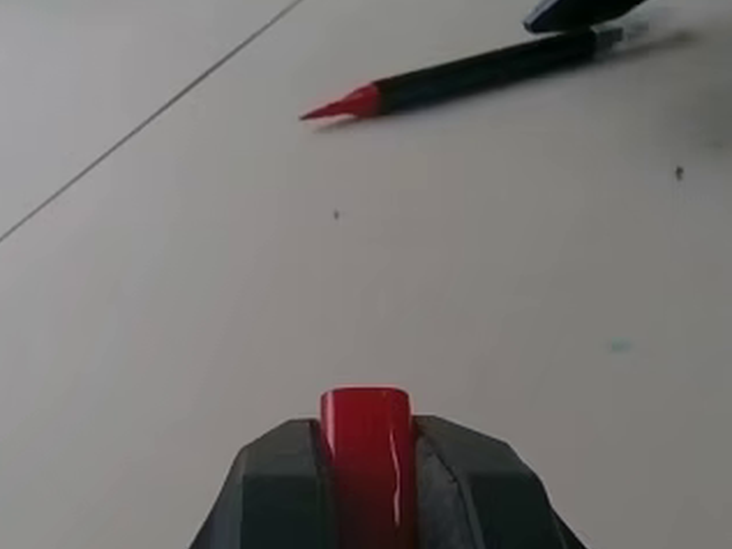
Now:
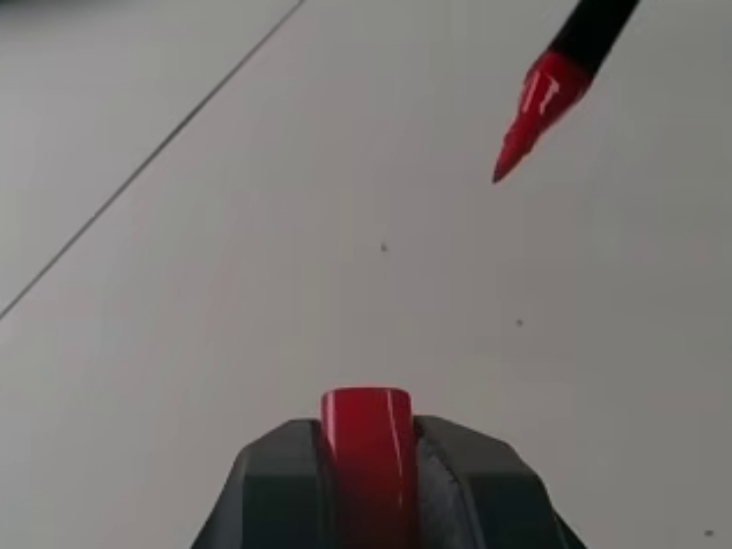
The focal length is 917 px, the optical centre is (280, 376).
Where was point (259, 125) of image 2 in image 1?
[270, 88]
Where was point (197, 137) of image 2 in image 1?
[213, 92]
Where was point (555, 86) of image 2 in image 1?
moved
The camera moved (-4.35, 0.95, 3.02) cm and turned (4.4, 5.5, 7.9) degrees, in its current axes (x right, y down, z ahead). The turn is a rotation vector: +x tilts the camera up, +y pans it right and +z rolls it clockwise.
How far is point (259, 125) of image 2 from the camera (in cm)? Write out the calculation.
Match in image 1: (270, 88)
Lens distortion: small
Without the rotation = (270, 88) rotated by (-4.4, -5.5, -7.9) degrees = (149, 172)
Parallax in x = 149 - 259 = -110 px
Pixels from centre = 149 - 280 = -131 px
Depth = (focal length × move right - pixels from centre × move ahead) / parallax = (917 × (-4.35) - (-131) × 3.02) / (-110) = (-3988.95 - (-395.62)) / (-110) = -3593.33 / (-110) = 32.7 cm
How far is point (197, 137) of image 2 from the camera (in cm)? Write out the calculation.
Match in image 1: (213, 92)
Lens distortion: small
Without the rotation = (213, 92) rotated by (-4.4, -5.5, -7.9) degrees = (93, 182)
Parallax in x = 93 - 197 = -104 px
Pixels from centre = 93 - 280 = -187 px
Depth = (focal length × move right - pixels from centre × move ahead) / parallax = (917 × (-4.35) - (-187) × 3.02) / (-104) = (-3988.95 - (-564.74)) / (-104) = -3424.21 / (-104) = 32.9 cm
